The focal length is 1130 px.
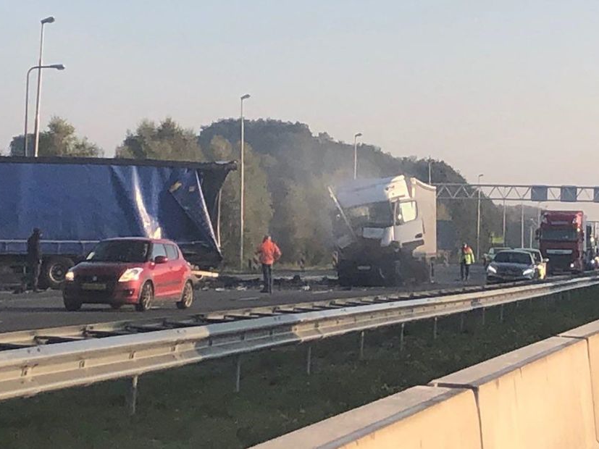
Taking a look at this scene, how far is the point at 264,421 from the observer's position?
377 inches

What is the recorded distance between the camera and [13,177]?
3278cm

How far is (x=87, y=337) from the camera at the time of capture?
1152 centimetres

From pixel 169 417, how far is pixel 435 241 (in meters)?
36.8

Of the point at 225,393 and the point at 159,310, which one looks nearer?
the point at 225,393

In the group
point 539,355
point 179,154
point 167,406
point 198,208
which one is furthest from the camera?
point 179,154

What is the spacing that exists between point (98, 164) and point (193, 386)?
2232 centimetres

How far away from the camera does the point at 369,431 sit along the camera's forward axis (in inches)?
167

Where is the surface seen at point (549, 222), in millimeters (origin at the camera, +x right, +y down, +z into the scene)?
(13929, -101, 62777)

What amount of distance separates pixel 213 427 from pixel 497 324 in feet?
44.4

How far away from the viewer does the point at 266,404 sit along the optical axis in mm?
10672

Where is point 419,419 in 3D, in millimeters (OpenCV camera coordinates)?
(500, 816, 4711)

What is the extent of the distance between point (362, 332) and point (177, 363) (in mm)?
5635

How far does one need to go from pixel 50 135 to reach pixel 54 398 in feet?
203

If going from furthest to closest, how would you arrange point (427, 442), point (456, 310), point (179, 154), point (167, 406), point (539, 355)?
point (179, 154), point (456, 310), point (167, 406), point (539, 355), point (427, 442)

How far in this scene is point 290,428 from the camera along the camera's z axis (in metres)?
9.11

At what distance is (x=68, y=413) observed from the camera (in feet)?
31.4

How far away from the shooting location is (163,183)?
33095 millimetres

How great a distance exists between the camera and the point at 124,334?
10977mm

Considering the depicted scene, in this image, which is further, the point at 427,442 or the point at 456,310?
the point at 456,310

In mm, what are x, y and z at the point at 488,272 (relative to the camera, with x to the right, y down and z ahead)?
(7369, 1878, 43904)

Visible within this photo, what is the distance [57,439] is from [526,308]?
66.7 ft

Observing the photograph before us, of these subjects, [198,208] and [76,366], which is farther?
[198,208]
